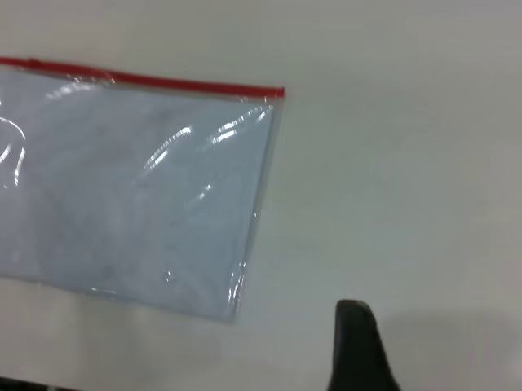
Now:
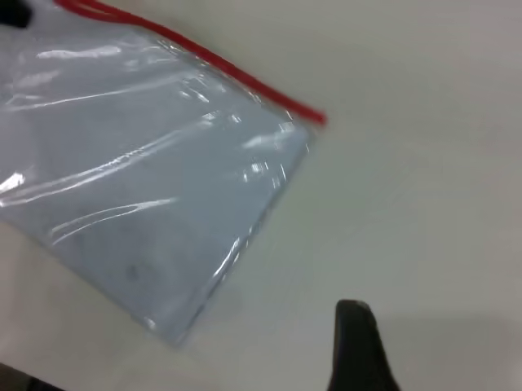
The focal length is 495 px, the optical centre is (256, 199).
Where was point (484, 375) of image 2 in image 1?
[466, 305]
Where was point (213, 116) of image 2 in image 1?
[190, 127]
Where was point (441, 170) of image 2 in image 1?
[397, 138]
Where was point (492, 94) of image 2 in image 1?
[428, 65]
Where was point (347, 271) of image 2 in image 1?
[331, 240]
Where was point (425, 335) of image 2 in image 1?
[408, 281]
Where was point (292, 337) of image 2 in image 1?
[294, 306]
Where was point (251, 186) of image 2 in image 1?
[235, 182]
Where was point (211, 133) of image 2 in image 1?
[191, 141]
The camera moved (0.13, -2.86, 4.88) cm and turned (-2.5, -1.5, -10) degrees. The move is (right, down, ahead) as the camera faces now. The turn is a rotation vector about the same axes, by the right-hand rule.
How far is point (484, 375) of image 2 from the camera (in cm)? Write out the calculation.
Match in image 1: (466, 305)
Lens distortion: small
Corrected for the turn = (466, 305) rotated by (2.5, 1.5, 10) degrees = (459, 320)
Disparity in y = 320 − 375 = -55 px
Pixels from centre = 320 − 199 = 121 px
Depth = (focal length × move down − pixels from centre × move ahead) ÷ disparity = (495 × (-2.86) − 121 × 4.88) ÷ (-55) = (-1415.7 − 590.48) ÷ (-55) = -2006.18 ÷ (-55) = 36.5 cm
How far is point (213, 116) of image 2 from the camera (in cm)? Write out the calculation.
Match in image 1: (190, 127)
Lens distortion: small
Corrected for the turn = (190, 127) rotated by (2.5, 1.5, 10) degrees = (218, 96)
Disparity in y = 96 − 116 = -20 px
Pixels from centre = 96 − 199 = -103 px
Depth = (focal length × move down − pixels from centre × move ahead) ÷ disparity = (495 × (-2.86) − (-103) × 4.88) ÷ (-20) = (-1415.7 − (-502.64)) ÷ (-20) = -913.06 ÷ (-20) = 45.7 cm
